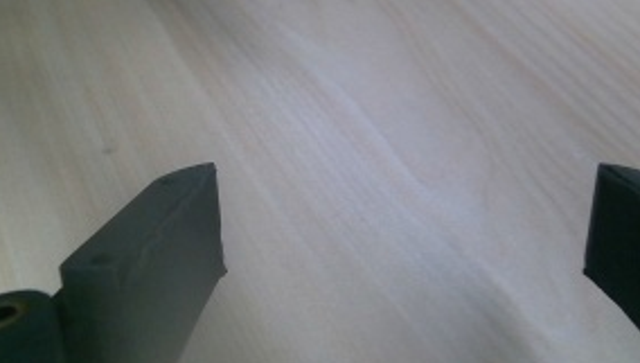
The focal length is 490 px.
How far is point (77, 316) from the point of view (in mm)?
65

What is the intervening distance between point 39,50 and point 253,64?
0.091m

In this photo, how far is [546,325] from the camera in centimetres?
13.5

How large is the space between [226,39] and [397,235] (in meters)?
0.106

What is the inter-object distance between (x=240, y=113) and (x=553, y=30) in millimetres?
123

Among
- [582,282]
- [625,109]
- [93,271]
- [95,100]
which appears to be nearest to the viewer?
[93,271]

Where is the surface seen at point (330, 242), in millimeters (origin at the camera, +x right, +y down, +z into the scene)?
(4, 19, 155)

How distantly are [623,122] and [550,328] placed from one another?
0.249 feet

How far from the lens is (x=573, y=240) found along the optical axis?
0.143 m

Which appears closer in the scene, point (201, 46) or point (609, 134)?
point (609, 134)

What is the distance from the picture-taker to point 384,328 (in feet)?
0.464

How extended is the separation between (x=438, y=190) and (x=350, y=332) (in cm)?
5.2

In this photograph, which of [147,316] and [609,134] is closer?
[147,316]

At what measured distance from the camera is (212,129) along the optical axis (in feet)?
0.587

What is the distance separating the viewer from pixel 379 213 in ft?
0.513

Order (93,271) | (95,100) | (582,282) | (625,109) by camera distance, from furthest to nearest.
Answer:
1. (95,100)
2. (625,109)
3. (582,282)
4. (93,271)

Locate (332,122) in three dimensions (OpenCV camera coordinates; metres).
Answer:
(0.005, -0.021, 0.173)

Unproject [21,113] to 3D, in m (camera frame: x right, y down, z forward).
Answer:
(-0.112, -0.026, 0.193)

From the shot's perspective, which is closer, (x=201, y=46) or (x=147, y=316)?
(x=147, y=316)

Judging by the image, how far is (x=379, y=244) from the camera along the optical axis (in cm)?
15.2

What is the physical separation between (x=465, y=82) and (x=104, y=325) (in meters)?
0.144

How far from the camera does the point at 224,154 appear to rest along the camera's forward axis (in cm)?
17.4

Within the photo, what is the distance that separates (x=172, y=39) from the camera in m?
0.201
